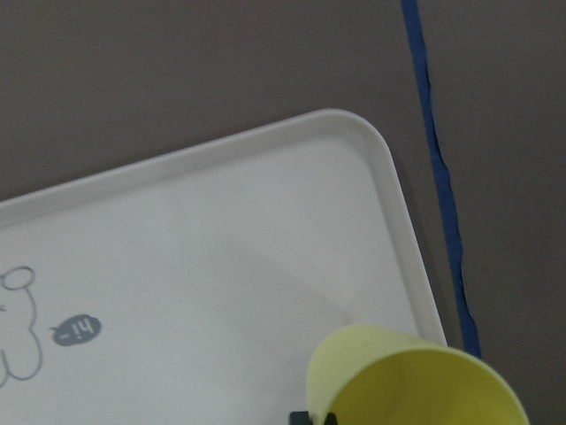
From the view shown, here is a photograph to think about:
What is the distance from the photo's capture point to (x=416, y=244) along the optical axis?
9.46 inches

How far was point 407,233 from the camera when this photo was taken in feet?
0.802

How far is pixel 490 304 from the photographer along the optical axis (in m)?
0.251

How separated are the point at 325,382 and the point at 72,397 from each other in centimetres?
15.3

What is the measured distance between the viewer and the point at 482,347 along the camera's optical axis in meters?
0.251

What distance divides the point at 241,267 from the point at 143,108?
111 mm

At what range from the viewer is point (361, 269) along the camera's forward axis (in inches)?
9.75

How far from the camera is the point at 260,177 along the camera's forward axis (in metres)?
0.247

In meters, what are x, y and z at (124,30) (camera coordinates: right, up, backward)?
(-0.095, 0.110, -0.245)

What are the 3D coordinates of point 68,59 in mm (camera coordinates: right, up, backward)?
(-127, 92, -243)

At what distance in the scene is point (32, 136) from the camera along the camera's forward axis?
24.2cm

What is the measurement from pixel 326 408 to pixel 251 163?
140mm

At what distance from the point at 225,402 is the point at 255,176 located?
0.134 m

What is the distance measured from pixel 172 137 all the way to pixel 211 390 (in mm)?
151

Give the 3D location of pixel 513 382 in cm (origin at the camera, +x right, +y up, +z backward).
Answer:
(14.1, -10.3, -25.1)

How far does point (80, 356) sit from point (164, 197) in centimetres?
10.4

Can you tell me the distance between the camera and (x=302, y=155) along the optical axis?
0.248m

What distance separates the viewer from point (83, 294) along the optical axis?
0.239m
